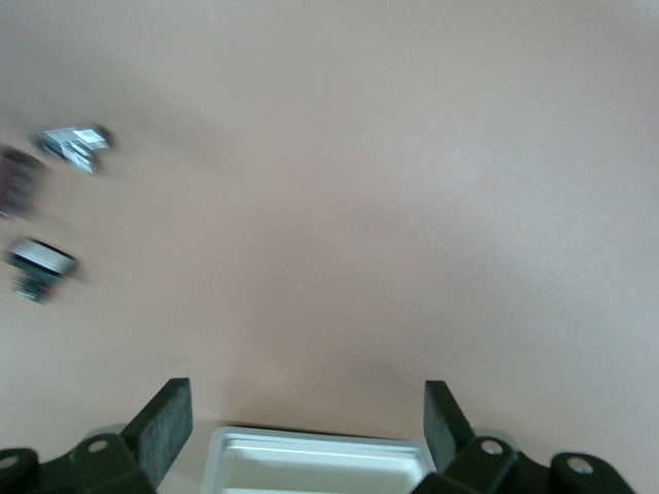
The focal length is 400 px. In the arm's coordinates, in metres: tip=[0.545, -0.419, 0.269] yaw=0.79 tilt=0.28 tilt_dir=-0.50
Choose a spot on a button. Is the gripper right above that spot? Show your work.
Button: at (72, 144)
Spot straight below the gripper: (301, 218)
Gap right in the picture ~ -0.205 m
Gap up in the picture ~ 0.085 m
Picture right, in the arm's axes = (cos(yaw), sin(yaw)) = (cos(0.79), sin(0.79)) = (0.704, 0.710)
Picture up, in the arm's axes = (-sin(yaw), cos(yaw)) = (-0.710, 0.704)
Move = gap right * picture right + gap up * picture up = -0.205 * (0.704, 0.710) + 0.085 * (-0.710, 0.704) = (-0.205, -0.086) m
New position = tip + move = (0.545, -0.419) + (-0.205, -0.086) = (0.340, -0.505) m
Distance to move = sqrt((-0.205)**2 + (-0.086)**2) = 0.222 m
Lined up (within 0.02 m)? 0.222 >= 0.02, so no
